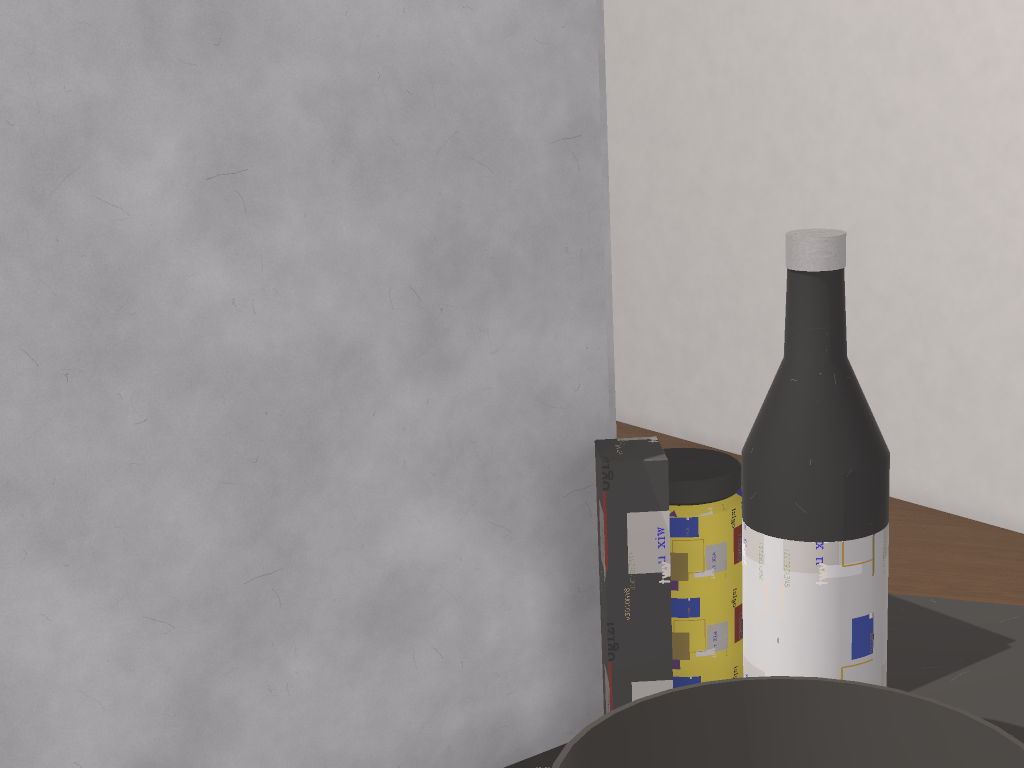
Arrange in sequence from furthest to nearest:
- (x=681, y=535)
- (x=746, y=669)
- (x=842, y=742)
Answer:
(x=681, y=535), (x=746, y=669), (x=842, y=742)

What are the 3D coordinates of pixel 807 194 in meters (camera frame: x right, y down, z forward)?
(0.757, -0.485, 3.788)

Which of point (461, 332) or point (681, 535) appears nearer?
point (461, 332)

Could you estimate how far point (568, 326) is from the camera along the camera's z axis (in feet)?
2.670

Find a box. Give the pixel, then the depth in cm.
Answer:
[634, 568], 80.6 cm

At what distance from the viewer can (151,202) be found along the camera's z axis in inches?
26.13

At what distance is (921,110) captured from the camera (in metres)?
3.462

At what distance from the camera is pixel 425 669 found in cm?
79.7

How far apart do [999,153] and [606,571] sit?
2.787 metres

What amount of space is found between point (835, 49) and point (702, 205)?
24.80 inches

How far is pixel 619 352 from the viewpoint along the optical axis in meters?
4.501

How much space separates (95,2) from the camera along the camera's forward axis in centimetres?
63.4

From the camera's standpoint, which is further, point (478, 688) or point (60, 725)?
point (478, 688)

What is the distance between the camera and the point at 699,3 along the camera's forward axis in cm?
397.0

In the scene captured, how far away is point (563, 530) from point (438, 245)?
7.32 inches

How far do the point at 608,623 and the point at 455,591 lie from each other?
3.42 inches

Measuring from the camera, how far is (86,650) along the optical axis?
68.2 centimetres

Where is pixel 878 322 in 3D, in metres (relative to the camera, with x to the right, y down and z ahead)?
(0.911, -0.153, 3.679)
